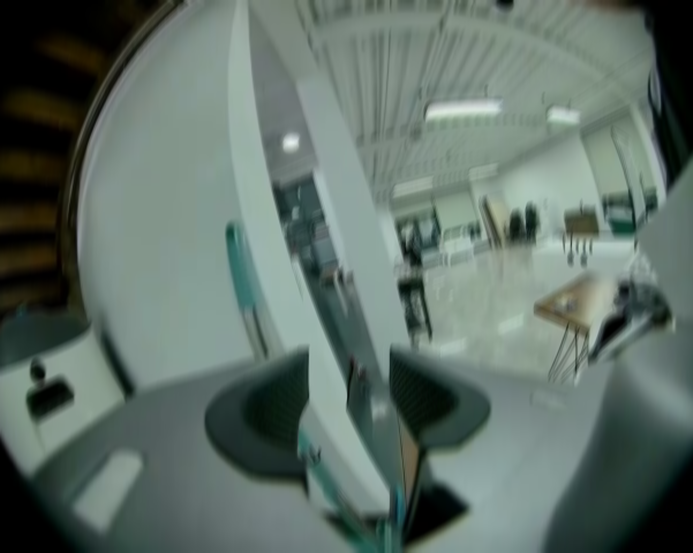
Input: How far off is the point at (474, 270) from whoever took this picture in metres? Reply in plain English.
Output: The distance between the camera and the point at (474, 270) comes out to 3.57 m.
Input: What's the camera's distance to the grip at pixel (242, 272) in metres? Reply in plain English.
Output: Looking through the camera, the grip at pixel (242, 272) is about 0.17 m away.
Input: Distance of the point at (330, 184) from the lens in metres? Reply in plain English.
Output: The camera is separated from the point at (330, 184) by 0.96 m.
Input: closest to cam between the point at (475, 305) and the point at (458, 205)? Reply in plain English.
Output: Weighing the point at (475, 305) against the point at (458, 205) for camera distance, the nearer is the point at (475, 305).
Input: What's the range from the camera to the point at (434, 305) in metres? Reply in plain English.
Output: In this image, the depth of the point at (434, 305) is roughly 2.73 m.
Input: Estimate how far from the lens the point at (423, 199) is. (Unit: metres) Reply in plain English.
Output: The camera is separated from the point at (423, 199) by 4.25 m.
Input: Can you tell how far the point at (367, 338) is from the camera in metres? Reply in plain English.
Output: The camera is separated from the point at (367, 338) by 1.89 m.
